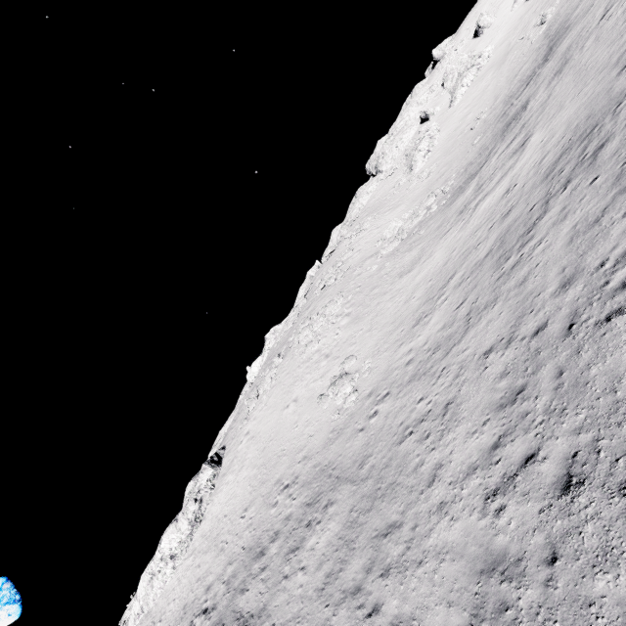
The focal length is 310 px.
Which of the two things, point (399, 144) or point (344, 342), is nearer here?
point (344, 342)

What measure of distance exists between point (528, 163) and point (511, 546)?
19.8m

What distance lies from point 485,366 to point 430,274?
39.2ft

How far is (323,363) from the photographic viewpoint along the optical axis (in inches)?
1072

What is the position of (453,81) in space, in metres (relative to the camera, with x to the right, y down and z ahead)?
(25.90, -42.68, 57.75)

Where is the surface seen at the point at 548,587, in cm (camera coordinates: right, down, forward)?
(408, 476, 543)

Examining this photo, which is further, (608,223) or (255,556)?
(255,556)

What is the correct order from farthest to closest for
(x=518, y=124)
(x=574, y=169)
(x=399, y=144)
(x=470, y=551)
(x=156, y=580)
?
(x=399, y=144)
(x=156, y=580)
(x=518, y=124)
(x=574, y=169)
(x=470, y=551)

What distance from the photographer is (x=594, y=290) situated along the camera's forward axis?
27.8ft

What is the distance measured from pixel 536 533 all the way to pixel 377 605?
5087mm

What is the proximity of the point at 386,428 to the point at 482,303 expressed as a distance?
22.9ft

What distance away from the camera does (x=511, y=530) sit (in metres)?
6.62

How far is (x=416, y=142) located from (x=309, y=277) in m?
30.9

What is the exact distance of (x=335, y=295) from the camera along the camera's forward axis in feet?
116

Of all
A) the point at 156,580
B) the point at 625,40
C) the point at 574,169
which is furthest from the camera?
the point at 156,580

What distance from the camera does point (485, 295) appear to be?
44.9 ft

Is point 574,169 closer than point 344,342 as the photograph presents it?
Yes

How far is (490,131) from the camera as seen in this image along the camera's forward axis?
33.3 metres

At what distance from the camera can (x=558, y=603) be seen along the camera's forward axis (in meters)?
5.16

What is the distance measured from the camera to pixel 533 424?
25.3 feet

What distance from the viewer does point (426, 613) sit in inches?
281

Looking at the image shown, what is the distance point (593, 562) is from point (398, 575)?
16.8 feet

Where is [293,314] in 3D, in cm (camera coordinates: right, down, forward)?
(-293, 23, 4812)
